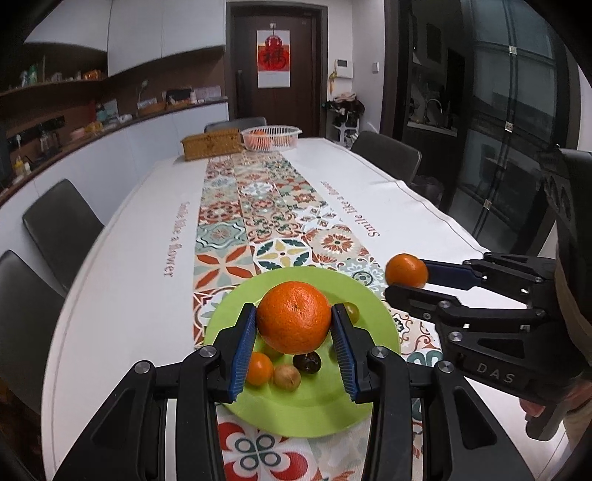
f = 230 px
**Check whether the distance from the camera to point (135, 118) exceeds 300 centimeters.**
no

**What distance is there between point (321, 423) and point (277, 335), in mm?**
About 136 millimeters apart.

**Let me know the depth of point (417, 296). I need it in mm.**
About 122 millimeters.

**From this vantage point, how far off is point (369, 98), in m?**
It's roughly 1.665 meters from the lens.

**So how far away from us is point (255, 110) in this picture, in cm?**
Roughly 195.2 centimeters from the viewpoint.

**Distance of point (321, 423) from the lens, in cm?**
About 16.2 centimeters.

